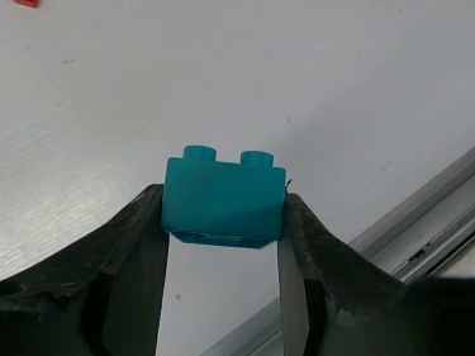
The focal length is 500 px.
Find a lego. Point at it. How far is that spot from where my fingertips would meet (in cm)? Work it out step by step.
Where the fingertips would meet: pixel (222, 200), depth ≈ 14.9 cm
Lego: pixel (215, 203), depth ≈ 13.0 cm
Forward = object depth − fingertip depth = 13.0 − 14.9 = -1.9 cm
Right of the fingertips ≈ -0.1 cm
Down from the fingertips ≈ -0.1 cm
Distance = √(forward² + right² + down²) = √((-1.9)² + (-0.1)² + (-0.1)²) = 1.9 cm
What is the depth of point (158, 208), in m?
0.13
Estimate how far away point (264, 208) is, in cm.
13.1
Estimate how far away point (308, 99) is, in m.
0.41
